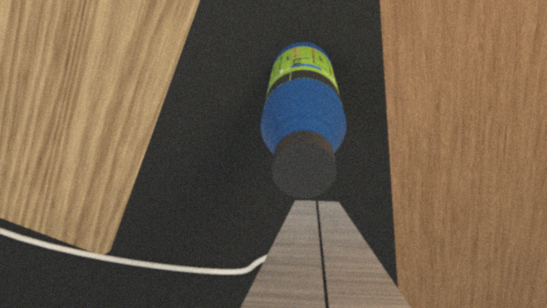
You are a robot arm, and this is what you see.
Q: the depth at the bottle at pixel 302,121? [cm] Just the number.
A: 18.7
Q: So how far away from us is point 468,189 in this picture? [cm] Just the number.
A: 133.6
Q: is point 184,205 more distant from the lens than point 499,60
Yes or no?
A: no
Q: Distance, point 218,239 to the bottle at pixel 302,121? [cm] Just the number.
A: 25.6
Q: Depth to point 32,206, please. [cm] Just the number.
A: 39.9
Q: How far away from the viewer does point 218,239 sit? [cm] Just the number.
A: 40.6
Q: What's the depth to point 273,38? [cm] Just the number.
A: 29.9
